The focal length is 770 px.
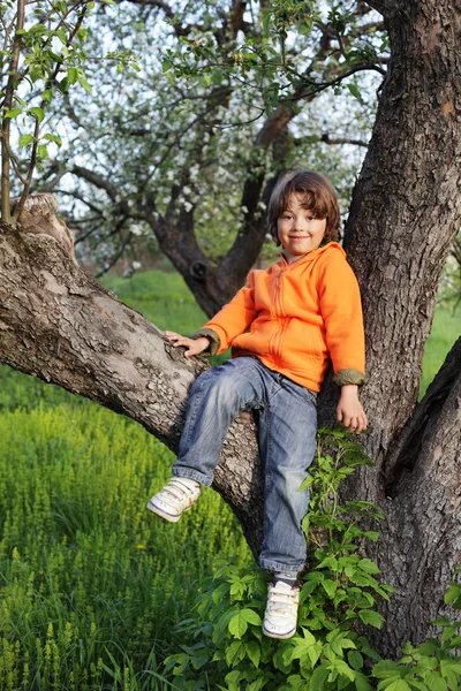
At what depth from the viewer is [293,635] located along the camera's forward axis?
231 cm

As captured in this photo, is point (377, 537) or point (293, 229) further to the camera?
point (293, 229)

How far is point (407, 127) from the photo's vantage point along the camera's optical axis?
2.38 metres

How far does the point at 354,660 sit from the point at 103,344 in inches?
48.3

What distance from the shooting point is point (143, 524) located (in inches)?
157

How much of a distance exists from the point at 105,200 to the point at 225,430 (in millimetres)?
5644

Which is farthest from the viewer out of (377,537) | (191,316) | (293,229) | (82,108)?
(191,316)

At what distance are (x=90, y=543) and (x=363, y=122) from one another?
5.20 meters

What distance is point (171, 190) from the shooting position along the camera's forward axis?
292 inches

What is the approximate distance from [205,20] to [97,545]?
3669 millimetres

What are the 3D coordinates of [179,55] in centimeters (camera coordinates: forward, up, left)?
(326, 123, 22)

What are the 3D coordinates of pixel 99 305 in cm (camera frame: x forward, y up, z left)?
(241, 12, 41)

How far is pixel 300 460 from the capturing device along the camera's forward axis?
7.74 ft

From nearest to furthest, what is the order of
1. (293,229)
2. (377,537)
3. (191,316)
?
(377,537) < (293,229) < (191,316)

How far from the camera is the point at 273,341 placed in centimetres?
260

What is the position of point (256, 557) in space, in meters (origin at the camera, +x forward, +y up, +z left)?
(2.66, -0.74, -0.09)

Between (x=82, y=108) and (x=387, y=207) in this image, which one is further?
(x=82, y=108)

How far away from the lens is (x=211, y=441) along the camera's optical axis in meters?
2.35

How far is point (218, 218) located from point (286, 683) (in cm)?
807

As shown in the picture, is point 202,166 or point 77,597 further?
point 202,166

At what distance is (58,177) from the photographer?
5844 mm

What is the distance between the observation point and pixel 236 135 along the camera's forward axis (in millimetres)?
7059

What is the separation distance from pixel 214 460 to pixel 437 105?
1279 mm
